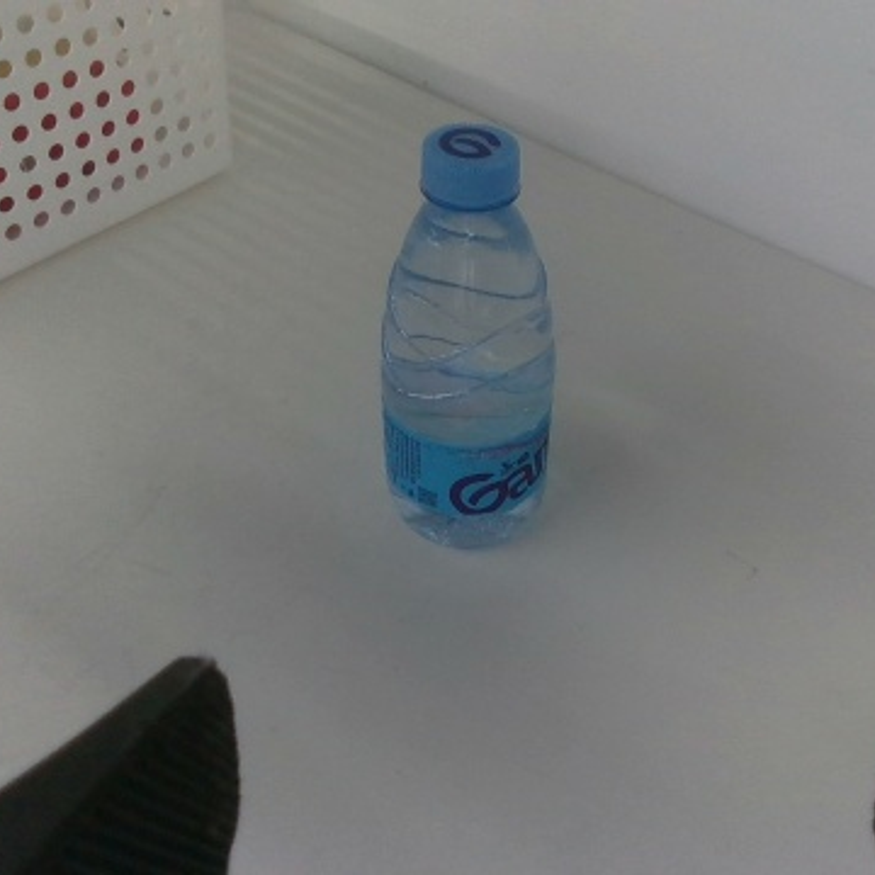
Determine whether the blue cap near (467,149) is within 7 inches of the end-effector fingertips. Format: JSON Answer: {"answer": false}
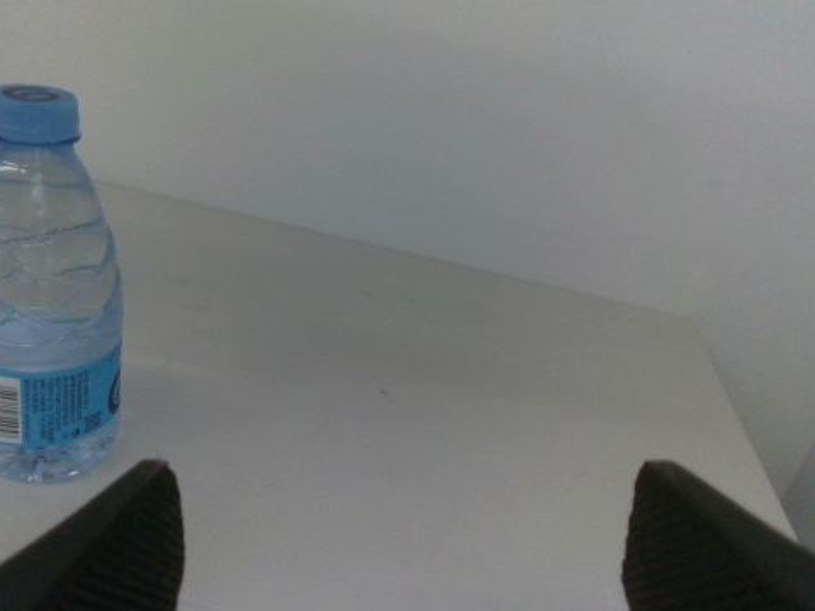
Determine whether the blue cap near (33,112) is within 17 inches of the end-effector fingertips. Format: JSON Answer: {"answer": true}
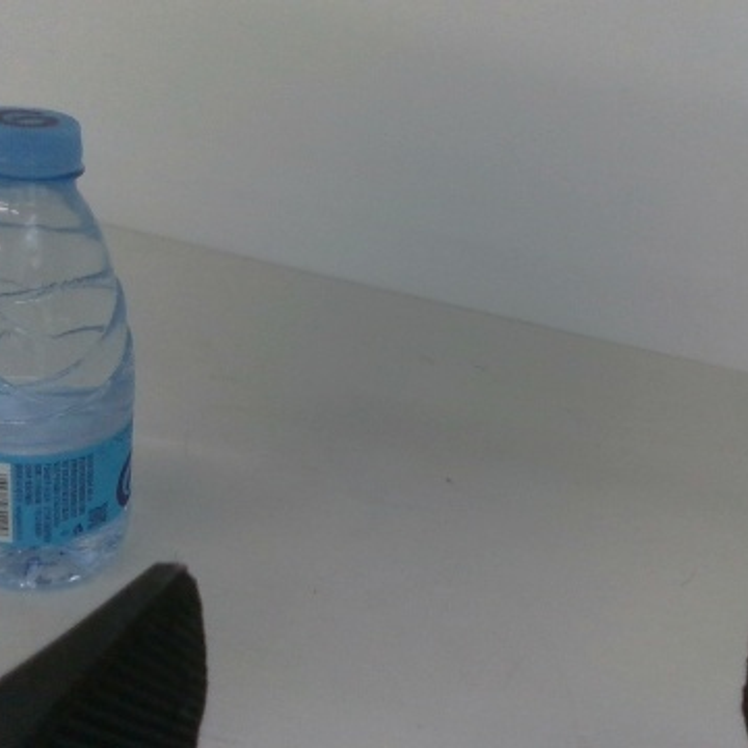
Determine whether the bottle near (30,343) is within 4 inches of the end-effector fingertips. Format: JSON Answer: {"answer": false}
